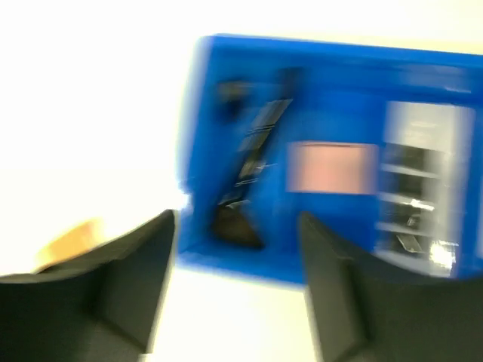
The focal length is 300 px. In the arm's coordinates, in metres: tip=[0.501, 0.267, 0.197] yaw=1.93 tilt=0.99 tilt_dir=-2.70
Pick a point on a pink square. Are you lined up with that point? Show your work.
Pink square: pixel (332, 168)
Spot straight below the gripper: (262, 214)
Error right in the picture ≈ 0.074 m
Error up in the picture ≈ 0.048 m
Picture right, in the arm's axes = (cos(yaw), sin(yaw)) = (cos(1.93), sin(1.93)) = (-0.352, 0.936)
Picture up, in the arm's axes = (-sin(yaw), cos(yaw)) = (-0.936, -0.352)
Move = error right * picture right + error up * picture up = 0.074 * (-0.352, 0.936) + 0.048 * (-0.936, -0.352) = (-0.071, 0.052) m
New position = tip + move = (0.501, 0.267) + (-0.071, 0.052) = (0.430, 0.319) m
Length of the move = sqrt((-0.071)^2 + 0.052^2) = 0.088 m
Lined up (within 0.02 m)? 0.088 >= 0.02, so no
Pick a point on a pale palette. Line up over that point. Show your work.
Pale palette: pixel (419, 189)
Spot straight below the gripper: (262, 214)
Error right in the picture ≈ 0.158 m
Error up in the picture ≈ 0.025 m
Picture right, in the arm's axes = (cos(yaw), sin(yaw)) = (cos(1.93), sin(1.93)) = (-0.352, 0.936)
Picture up, in the arm's axes = (-sin(yaw), cos(yaw)) = (-0.936, -0.352)
Move = error right * picture right + error up * picture up = 0.158 * (-0.352, 0.936) + 0.025 * (-0.936, -0.352) = (-0.079, 0.139) m
New position = tip + move = (0.501, 0.267) + (-0.079, 0.139) = (0.422, 0.406) m
Length of the move = sqrt((-0.079)^2 + 0.139^2) = 0.160 m
Lined up to begin with (within 0.02 m)? 0.160 >= 0.02, so no
